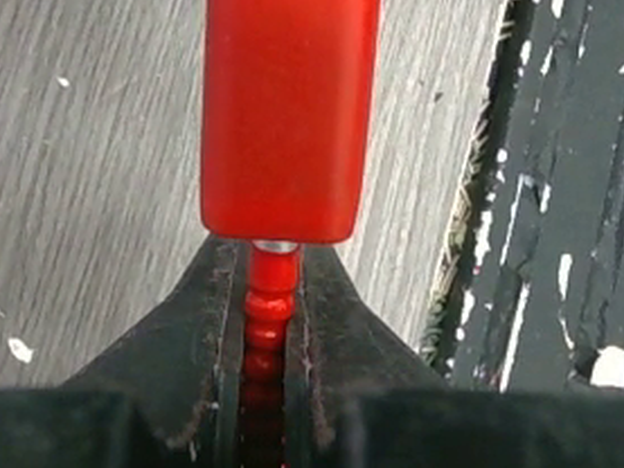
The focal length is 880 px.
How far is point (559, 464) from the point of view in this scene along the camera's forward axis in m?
0.034

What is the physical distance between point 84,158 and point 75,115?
1.3 cm

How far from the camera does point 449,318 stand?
0.930 ft

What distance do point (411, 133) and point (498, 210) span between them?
0.124 ft

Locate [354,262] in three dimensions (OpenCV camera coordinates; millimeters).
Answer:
(13, 8, 277)

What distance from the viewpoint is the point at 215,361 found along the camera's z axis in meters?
0.088

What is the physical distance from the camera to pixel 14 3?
25.5 cm

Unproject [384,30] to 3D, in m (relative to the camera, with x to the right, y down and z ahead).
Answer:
(0.023, -0.065, 0.279)

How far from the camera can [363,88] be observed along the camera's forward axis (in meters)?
0.088

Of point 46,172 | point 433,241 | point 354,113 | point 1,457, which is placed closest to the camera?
point 1,457

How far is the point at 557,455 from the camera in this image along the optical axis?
35 mm

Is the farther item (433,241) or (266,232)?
(433,241)

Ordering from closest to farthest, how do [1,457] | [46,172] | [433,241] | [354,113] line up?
1. [1,457]
2. [354,113]
3. [46,172]
4. [433,241]

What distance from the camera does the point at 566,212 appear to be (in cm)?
29.1

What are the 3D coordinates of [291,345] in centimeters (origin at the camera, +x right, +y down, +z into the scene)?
(-0.2, 1.2, 9.5)

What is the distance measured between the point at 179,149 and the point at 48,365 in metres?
0.074

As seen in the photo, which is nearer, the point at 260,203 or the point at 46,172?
the point at 260,203

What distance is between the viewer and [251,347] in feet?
0.328

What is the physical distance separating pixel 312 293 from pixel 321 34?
36 mm

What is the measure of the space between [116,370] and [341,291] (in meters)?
0.035

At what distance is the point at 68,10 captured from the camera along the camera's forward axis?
25.9 cm

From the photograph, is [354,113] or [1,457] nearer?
[1,457]
